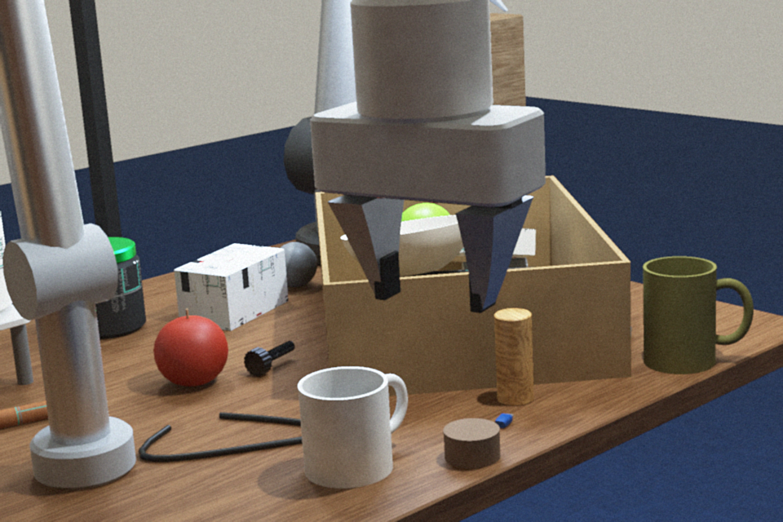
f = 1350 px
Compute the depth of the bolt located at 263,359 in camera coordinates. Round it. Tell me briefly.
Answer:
Roughly 140 centimeters from the viewpoint.
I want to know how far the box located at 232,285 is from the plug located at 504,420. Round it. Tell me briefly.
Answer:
Estimated: 44 centimeters.
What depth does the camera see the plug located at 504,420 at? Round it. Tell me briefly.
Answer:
About 125 centimeters.
